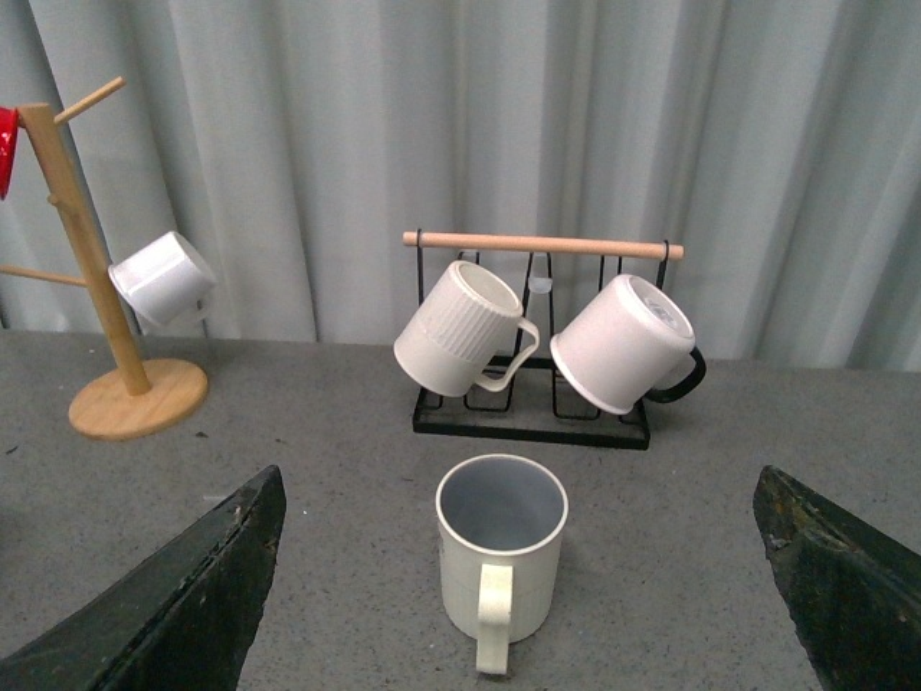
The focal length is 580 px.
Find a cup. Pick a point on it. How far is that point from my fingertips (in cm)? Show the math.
Where the fingertips would meet: pixel (506, 481), depth: about 10.0 cm
Cup: pixel (502, 553), depth: about 31.9 cm
Forward = object depth - fingertip depth = 31.9 - 10.0 = 21.9 cm
Right of the fingertips: about 1.5 cm
Down from the fingertips: about 9.0 cm
Distance = sqrt(forward^2 + right^2 + down^2) = sqrt(21.9^2 + 1.5^2 + 9.0^2) = 23.7 cm
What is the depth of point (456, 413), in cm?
57.9
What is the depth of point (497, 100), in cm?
56.5
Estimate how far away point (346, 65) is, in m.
0.538
